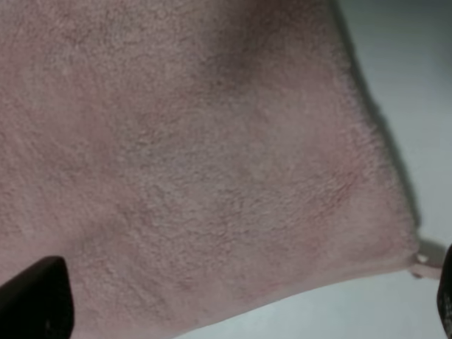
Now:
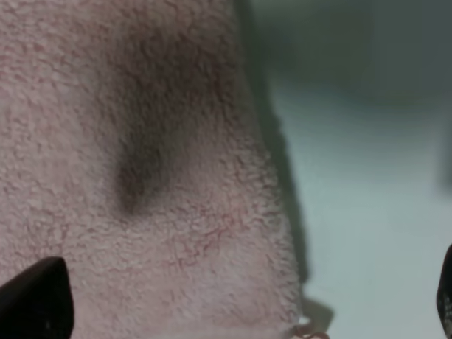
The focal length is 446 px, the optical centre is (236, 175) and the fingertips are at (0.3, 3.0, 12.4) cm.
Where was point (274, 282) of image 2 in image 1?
[393, 218]
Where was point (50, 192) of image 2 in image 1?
[230, 177]
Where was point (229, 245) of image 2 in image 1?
[356, 195]
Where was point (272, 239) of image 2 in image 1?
[387, 186]
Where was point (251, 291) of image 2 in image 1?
[377, 229]
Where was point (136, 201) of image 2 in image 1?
[284, 175]
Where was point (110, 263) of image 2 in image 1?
[272, 224]
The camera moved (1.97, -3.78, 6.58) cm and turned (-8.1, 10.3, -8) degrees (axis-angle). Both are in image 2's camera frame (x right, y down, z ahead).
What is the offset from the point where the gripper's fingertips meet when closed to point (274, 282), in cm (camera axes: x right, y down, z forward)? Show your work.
In image 1: (393, 218)
Lens distortion: small
With the camera's turn undone = (393, 218) rotated by (8.1, -10.3, 8) degrees = (304, 169)
Parallax in y = 169 - 282 = -113 px
Pixels from centre = 169 - 175 = -6 px
Depth = (focal length * move down - pixels from centre * move ahead) / parallax = (446 * (-3.78) - (-6) * 6.58) / (-113) = (-1685.88 - (-39.48)) / (-113) = -1646.4 / (-113) = 14.6 cm
Right of the camera = (x - centre x) * depth / focal length = (274 - 236) * 14.6 / 446 = 1.2 cm
Down from the camera = (y - centre y) * depth / focal length = (282 - 175) * 14.6 / 446 = 3.5 cm
Offset = (right, down, depth) - fingertips = (1.2, 3.5, 14.6) - (0.3, 3.0, 12.4) = (0.9, 0.5, 2.2) cm
Between the fingers? no
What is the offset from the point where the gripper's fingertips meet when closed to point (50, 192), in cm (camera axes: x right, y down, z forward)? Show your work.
In image 1: (230, 177)
Lens distortion: small
With the camera's turn undone = (230, 177) rotated by (8.1, -10.3, 8) degrees = (153, 106)
Parallax in x = 153 - 50 = 103 px
Pixels from centre = 153 - 236 = -83 px
Depth = (focal length * move right - pixels from centre * move ahead) / parallax = (446 * 1.97 - (-83) * 6.58) / 103 = (878.62 - (-546.14)) / 103 = 1424.76 / 103 = 13.8 cm
Right of the camera = (x - centre x) * depth / focal length = (50 - 236) * 13.8 / 446 = -5.8 cm
Down from the camera = (y - centre y) * depth / focal length = (192 - 175) * 13.8 / 446 = 0.5 cm
Offset = (right, down, depth) - fingertips = (-5.8, 0.5, 13.8) - (0.3, 3.0, 12.4) = (-6.1, -2.5, 1.4) cm
Between the fingers? no
